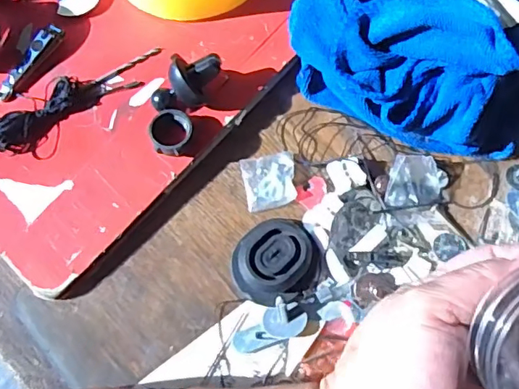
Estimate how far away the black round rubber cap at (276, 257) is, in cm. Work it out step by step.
Opposite edges: (230, 262), (322, 262)
Physical span ~ 5.3 cm
Apparent span = 322 - 230 = 92 px
Focal length ~ 530 px
Distance = focal length * physical span / apparent span = 530 * 5.3 / 92 = 30.5 cm
